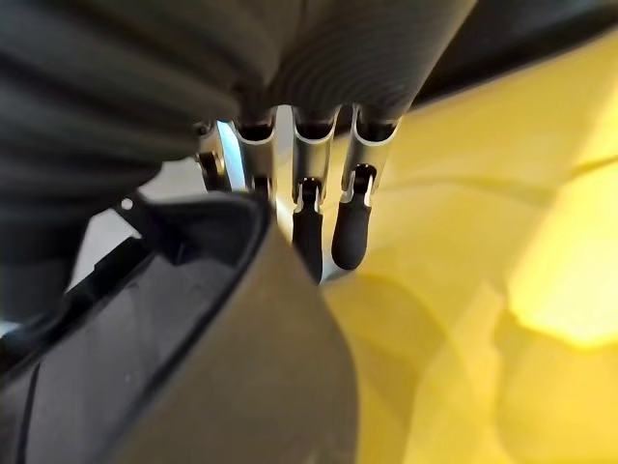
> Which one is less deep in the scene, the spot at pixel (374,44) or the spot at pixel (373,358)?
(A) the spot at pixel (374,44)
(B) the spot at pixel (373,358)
A
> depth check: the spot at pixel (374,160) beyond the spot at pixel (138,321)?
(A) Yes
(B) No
A
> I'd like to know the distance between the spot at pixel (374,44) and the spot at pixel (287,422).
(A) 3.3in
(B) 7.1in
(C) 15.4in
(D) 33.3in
A
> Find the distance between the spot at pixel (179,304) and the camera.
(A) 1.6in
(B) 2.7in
B
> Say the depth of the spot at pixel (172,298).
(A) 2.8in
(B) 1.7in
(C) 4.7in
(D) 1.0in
A
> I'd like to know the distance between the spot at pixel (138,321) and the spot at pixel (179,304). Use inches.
0.5in.
